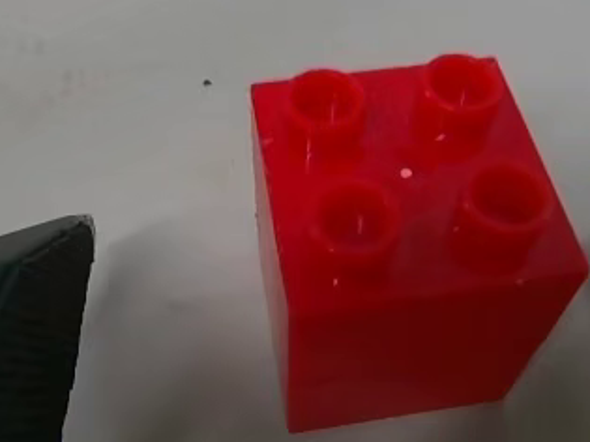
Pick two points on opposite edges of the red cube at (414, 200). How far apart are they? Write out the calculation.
Real size ≈ 4.6 cm
Edge pixels: (393, 69), (447, 407)
Size in pixels = √((447 − 393)² + (407 − 69)²) = 342 px
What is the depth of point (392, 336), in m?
0.09
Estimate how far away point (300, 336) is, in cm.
8.2
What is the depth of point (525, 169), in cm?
8.5
